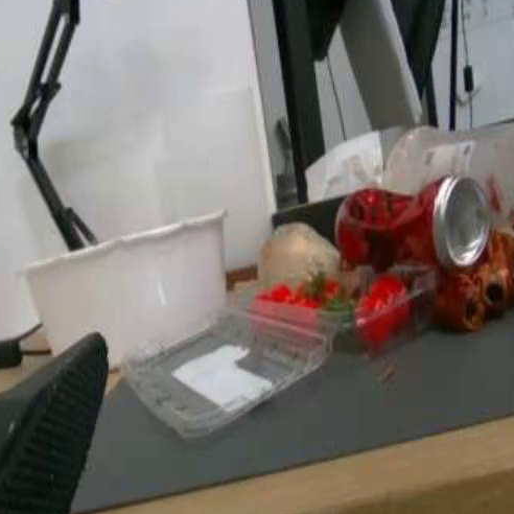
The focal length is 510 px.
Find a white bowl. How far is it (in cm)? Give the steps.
Location: (141, 288)
Edges: (42, 324), (223, 269)
Apparent size = √((223 - 42)² + (324 - 269)²) = 189 px
Physical size ≈ 18.6 cm
Distance from the camera = focal length · physical size / apparent size = 510 · 18.6 / 189 = 50.2 cm
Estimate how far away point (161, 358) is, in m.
0.47
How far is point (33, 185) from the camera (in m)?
0.85
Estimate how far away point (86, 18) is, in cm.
82.4
